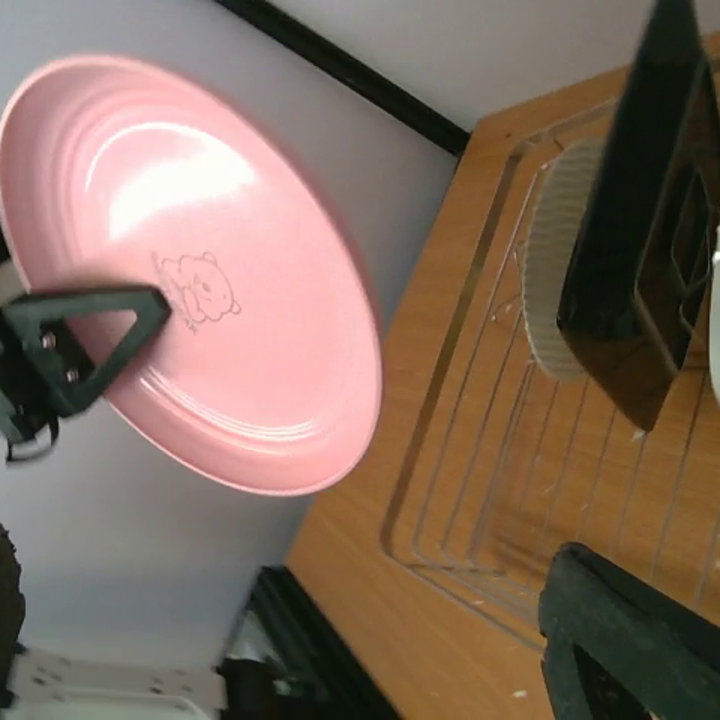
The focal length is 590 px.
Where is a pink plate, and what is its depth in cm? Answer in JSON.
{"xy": [132, 179], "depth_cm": 23.9}
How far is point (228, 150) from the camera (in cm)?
20.0
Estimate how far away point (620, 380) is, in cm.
33.6
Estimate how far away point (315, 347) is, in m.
0.230
